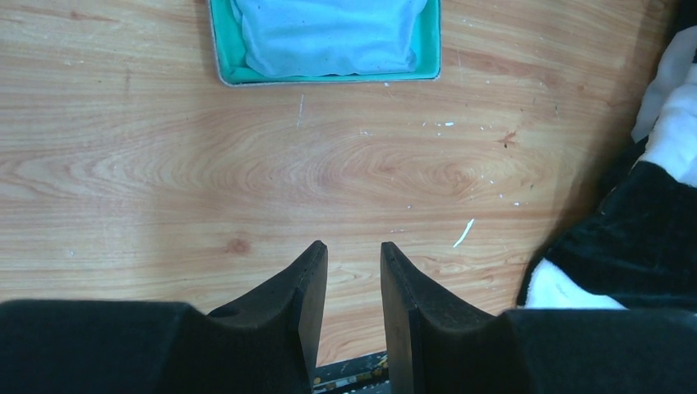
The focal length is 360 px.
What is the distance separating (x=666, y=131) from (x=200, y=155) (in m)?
0.42

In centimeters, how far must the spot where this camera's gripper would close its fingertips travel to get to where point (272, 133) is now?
12.6

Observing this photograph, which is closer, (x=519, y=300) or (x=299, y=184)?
(x=299, y=184)

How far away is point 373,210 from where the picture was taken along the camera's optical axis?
291 mm

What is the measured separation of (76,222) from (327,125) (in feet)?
0.55

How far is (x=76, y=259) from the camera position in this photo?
0.21m

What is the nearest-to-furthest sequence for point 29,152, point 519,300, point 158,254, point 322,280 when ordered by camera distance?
point 322,280, point 29,152, point 158,254, point 519,300

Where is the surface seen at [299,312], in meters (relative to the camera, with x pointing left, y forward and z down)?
(0.012, 0.076, 0.024)

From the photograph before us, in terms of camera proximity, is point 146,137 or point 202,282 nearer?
point 146,137

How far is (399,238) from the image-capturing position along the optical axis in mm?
310

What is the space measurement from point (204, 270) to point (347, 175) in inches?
4.83

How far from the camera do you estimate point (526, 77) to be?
0.33 m

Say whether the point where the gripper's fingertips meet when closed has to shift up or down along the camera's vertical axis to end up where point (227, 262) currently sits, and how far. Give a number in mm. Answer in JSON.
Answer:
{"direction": "down", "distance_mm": 25}

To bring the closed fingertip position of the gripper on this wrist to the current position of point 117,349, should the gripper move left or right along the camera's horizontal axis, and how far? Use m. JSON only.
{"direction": "left", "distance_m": 0.020}

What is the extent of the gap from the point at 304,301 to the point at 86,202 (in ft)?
0.62

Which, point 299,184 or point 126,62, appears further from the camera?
point 299,184

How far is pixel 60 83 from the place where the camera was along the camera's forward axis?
187 mm

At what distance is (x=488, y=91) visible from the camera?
31.6cm

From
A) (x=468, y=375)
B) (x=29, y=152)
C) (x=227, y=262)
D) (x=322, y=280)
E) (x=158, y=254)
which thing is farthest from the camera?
(x=227, y=262)

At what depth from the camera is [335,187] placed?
0.27 meters

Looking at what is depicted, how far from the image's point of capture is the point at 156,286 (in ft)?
0.76

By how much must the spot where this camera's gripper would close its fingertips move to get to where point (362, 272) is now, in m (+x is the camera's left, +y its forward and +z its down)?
(-0.007, 0.152, 0.042)

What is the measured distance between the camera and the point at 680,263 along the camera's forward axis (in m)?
0.34

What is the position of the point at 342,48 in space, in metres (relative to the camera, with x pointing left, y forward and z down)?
(0.009, 0.243, -0.105)

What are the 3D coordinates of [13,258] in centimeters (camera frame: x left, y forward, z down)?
(19.0, 19.5, 3.2)

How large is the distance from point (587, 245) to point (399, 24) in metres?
0.30

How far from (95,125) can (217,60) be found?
7.7 centimetres
